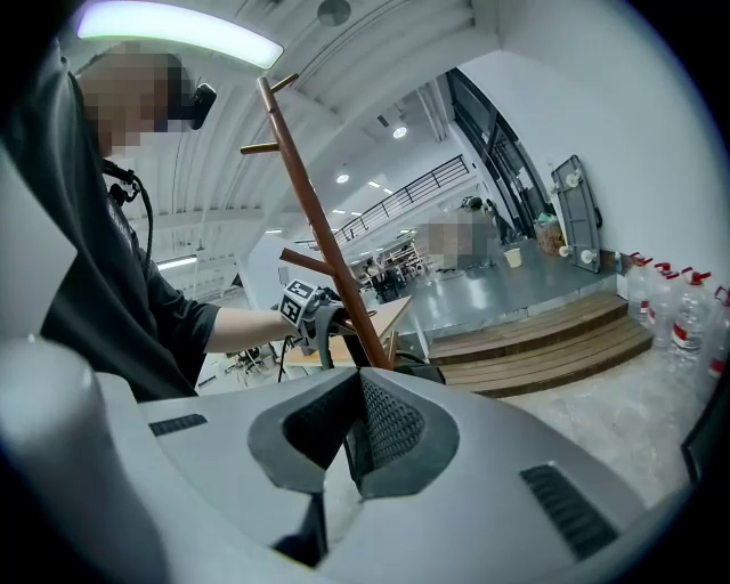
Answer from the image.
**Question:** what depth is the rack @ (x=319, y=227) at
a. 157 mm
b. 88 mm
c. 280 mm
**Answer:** c

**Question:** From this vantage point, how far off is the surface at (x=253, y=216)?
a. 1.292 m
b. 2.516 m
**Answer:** b

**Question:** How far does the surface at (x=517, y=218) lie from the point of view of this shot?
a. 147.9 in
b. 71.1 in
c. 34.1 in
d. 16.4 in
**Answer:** a

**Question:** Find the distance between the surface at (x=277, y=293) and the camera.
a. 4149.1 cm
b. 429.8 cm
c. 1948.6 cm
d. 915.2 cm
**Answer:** b

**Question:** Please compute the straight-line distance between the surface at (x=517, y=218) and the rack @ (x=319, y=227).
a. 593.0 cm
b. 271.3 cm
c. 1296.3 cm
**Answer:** a

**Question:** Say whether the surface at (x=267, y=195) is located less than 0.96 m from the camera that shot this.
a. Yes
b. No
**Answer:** b

